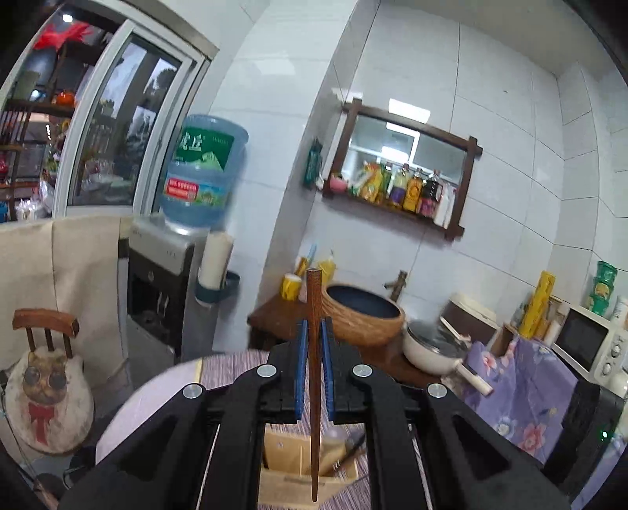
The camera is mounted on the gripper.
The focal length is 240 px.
I'm wondering how far the cream utensil basket @ (292, 467) is from pixel (491, 361). -> 86.5 cm
Hey, which is nearer the camera, pixel (174, 289) or pixel (389, 249)? -> pixel (174, 289)
What is the distance between the camera and pixel (249, 166)? -> 85.3 cm
